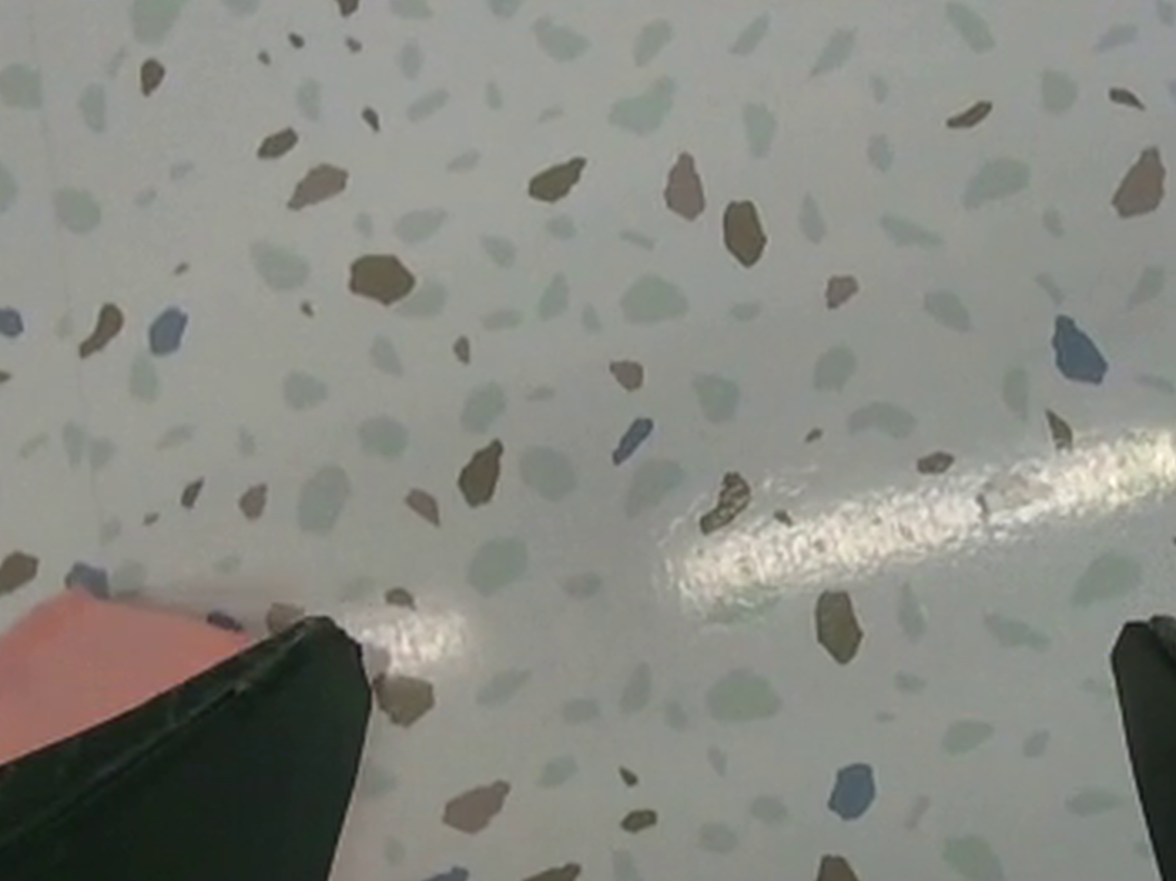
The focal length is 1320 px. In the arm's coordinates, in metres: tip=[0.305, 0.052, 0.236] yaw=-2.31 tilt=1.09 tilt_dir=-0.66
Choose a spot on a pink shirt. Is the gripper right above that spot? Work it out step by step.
Pink shirt: pixel (18, 685)
Spot straight below the gripper: (862, 721)
Offset right in the picture ≈ -0.226 m
Offset up in the picture ≈ 0.009 m
Picture right, in the arm's axes = (cos(yaw), sin(yaw)) = (cos(-2.31), sin(-2.31)) = (-0.674, -0.739)
Picture up, in the arm's axes = (-sin(yaw), cos(yaw)) = (0.739, -0.674)
Move = offset right × picture right + offset up × picture up = -0.226 × (-0.674, -0.739) + 0.009 × (0.739, -0.674) = (0.159, 0.161) m
Goal = tip + move = (0.305, 0.052) + (0.159, 0.161) = (0.464, 0.213) m
Length of the move = √(0.159² + 0.161²) = 0.226 m
Lined up (within 0.02 m)? 0.226 ≥ 0.02, so no
